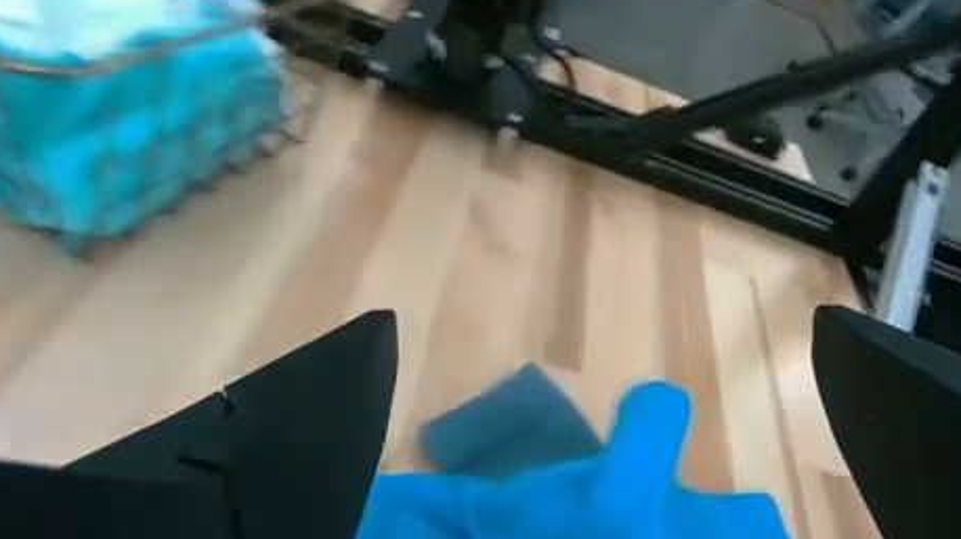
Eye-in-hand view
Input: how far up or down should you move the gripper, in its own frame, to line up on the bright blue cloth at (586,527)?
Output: down by 5.0 inches
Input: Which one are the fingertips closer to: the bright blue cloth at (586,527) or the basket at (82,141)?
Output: bright blue cloth
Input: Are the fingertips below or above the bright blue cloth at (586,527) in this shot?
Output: above
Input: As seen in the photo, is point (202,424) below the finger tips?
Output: yes
